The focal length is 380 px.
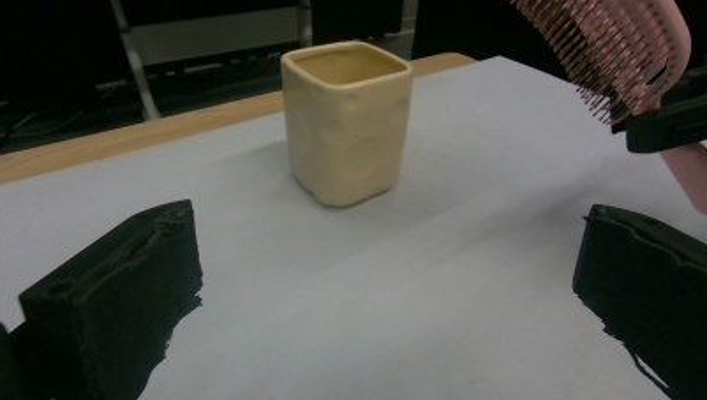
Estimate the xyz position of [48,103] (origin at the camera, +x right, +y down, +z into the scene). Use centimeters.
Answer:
(-118.4, -37.6, 146.8)

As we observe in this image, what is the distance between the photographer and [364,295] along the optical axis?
0.261m

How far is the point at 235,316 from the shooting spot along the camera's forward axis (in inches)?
9.60

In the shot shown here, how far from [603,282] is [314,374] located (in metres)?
0.175

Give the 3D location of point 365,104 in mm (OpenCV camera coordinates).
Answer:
(9, -66, 268)

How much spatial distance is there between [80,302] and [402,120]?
0.269m

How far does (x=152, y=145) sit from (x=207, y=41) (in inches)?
54.07

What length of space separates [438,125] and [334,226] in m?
0.209

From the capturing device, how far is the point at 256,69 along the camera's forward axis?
2132 mm

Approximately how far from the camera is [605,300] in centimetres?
8.1

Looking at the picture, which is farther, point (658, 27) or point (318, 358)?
point (318, 358)

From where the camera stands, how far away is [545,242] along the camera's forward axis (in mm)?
307

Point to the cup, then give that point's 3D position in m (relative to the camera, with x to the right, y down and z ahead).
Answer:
[348,124], at (-0.004, -0.053, 0.270)

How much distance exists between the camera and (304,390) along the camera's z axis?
21.0 cm

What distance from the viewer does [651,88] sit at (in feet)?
0.648

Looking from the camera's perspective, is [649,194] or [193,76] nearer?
[649,194]

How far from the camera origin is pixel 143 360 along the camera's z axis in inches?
2.70

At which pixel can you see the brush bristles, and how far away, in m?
(603, 51), 0.189 m
